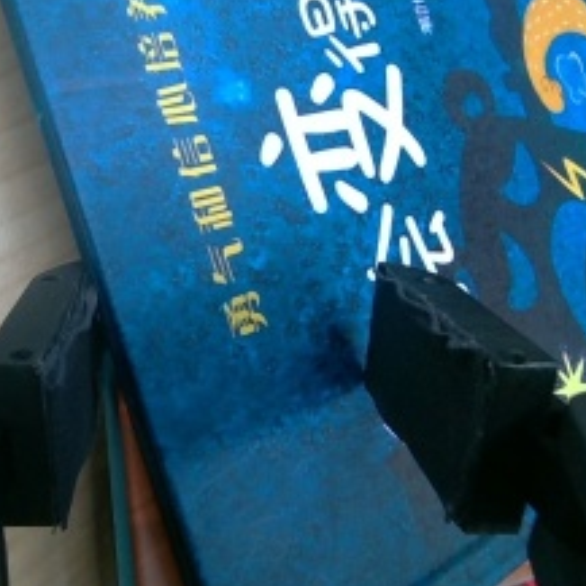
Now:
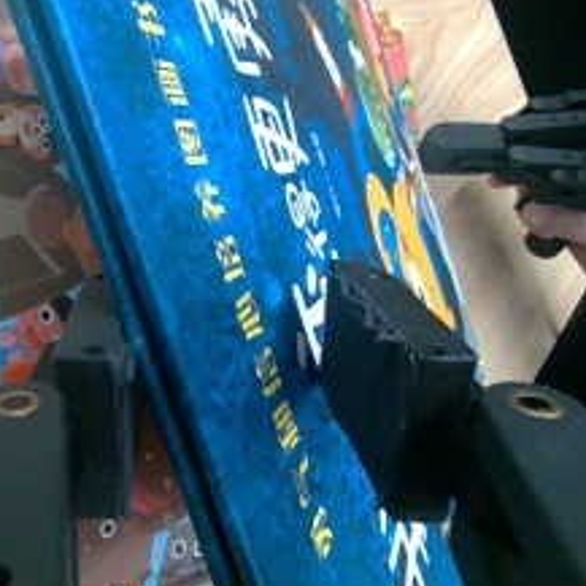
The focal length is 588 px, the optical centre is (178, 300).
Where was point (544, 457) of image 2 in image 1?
on the gripper
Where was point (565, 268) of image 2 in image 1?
out of view
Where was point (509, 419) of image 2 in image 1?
on the gripper
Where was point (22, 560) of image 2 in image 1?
on the gripper
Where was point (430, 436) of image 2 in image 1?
on the gripper
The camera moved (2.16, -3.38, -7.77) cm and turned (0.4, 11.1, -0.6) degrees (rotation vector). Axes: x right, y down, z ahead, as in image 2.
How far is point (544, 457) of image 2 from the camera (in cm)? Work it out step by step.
In image 1: it moves with the camera, so can't triangulate
Depth by eye ≈ 6.1 cm
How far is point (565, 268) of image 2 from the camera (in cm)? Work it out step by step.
In image 1: out of view, so can't triangulate
Depth by eye ≈ 48.0 cm
